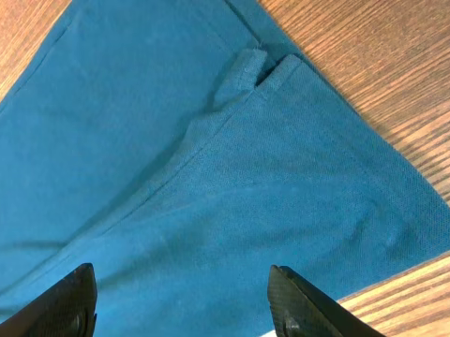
Right now, the blue cloth @ (172, 162) is 16.4 cm from the gripper tips.
